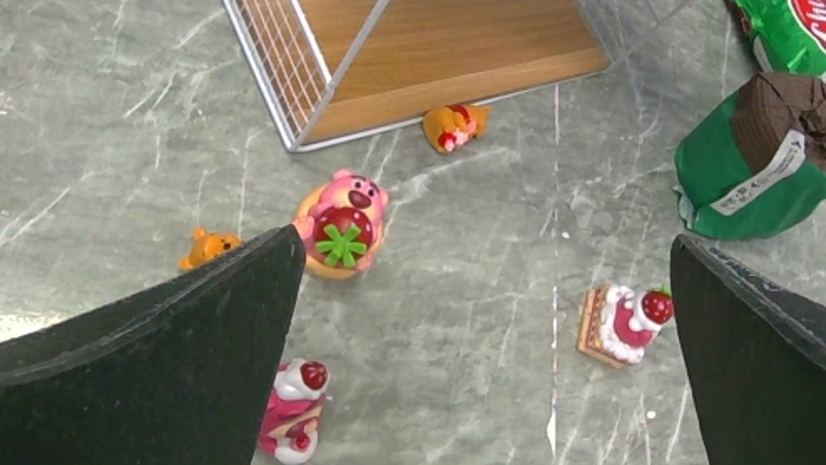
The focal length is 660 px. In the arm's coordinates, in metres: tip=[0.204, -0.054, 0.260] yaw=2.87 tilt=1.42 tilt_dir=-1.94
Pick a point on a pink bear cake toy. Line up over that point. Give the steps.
Pink bear cake toy: at (298, 397)
Where the gripper would land: (239, 400)
Gap right in the picture ≈ 0.015 m
Gap up in the picture ≈ -0.004 m
Picture right, in the arm's axes = (cos(yaw), sin(yaw)) = (cos(2.87), sin(2.87)) = (-0.963, 0.268)
Picture up, in the arm's axes = (-sin(yaw), cos(yaw)) = (-0.268, -0.963)
Move = gap right * picture right + gap up * picture up = 0.015 * (-0.963, 0.268) + (-0.004) * (-0.268, -0.963) = (-0.013, 0.008) m
New position = tip + move = (0.204, -0.054) + (-0.013, 0.008) = (0.191, -0.046) m
Length of the move = sqrt((-0.013)^2 + 0.008^2) = 0.015 m
Lined up already (within 0.02 m)? 0.015 < 0.02, so yes
